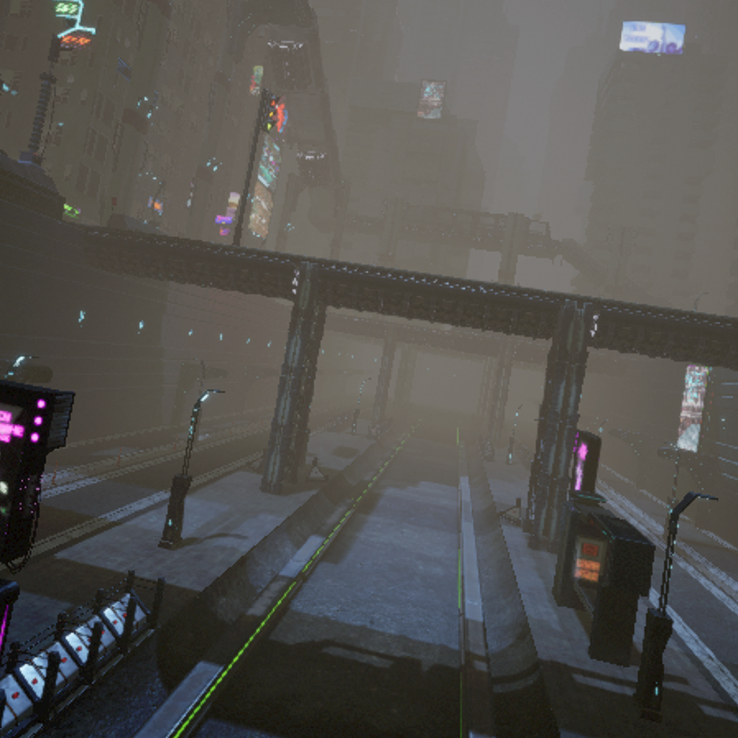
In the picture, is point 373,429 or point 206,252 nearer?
point 206,252

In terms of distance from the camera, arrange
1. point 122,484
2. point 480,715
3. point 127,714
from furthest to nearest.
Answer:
point 122,484, point 480,715, point 127,714

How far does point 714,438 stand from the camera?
120 feet

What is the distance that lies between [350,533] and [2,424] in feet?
62.5

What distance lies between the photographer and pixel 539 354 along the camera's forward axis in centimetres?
5890

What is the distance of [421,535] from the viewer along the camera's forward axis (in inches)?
1122

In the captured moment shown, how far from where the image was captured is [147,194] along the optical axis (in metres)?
51.0

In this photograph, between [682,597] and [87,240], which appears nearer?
[682,597]

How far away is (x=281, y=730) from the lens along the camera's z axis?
42.3ft

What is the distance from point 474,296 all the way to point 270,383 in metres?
40.6

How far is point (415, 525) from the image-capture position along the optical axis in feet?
98.5

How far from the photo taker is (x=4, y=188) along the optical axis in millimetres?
24010

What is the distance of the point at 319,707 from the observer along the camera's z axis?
13.9 metres

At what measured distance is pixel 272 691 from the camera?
14.2 meters

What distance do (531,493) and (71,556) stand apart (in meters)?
20.8

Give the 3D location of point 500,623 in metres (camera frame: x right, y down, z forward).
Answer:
(4.70, 8.94, 19.22)

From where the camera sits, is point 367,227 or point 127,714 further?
point 367,227

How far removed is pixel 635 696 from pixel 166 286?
114ft

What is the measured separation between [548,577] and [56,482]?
70.4 feet

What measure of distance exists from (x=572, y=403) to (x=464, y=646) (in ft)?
40.8

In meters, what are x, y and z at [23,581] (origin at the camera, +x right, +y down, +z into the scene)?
(-9.55, 5.81, 15.48)

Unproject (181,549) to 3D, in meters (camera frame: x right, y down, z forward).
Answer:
(-6.50, 6.22, 19.17)

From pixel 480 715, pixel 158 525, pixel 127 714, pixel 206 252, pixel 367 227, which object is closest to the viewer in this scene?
pixel 127 714
